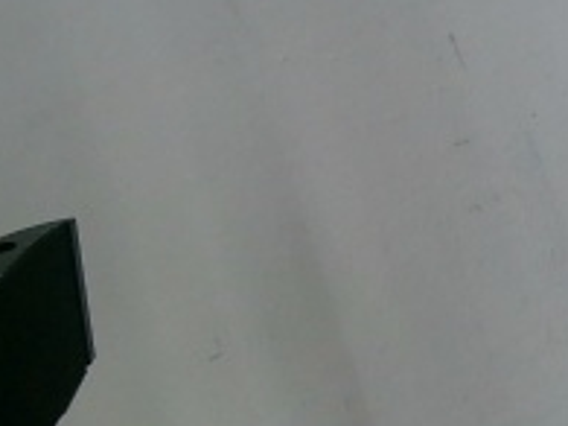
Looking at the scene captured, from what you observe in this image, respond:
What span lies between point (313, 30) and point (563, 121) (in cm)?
11.2

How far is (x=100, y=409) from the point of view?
0.24m

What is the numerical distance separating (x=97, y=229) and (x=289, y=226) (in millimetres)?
75

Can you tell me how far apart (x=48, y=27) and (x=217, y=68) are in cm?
7.0

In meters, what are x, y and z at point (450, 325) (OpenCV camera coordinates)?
(0.066, 0.045, 0.250)

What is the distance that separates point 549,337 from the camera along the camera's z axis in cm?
25.0

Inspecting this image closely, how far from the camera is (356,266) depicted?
0.25 meters

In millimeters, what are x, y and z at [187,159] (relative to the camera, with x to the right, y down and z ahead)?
(-38, -22, 254)

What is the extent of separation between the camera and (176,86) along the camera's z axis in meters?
0.26

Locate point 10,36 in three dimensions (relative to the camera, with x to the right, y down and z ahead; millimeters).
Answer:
(-109, -71, 257)

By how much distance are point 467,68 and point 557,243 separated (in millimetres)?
82

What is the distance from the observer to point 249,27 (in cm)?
26.1

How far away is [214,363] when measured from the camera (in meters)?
0.24

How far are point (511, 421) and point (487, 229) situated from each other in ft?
0.25

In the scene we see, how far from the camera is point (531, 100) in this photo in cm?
26.2

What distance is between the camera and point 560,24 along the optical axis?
10.49 inches

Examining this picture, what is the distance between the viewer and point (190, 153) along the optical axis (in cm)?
25.4
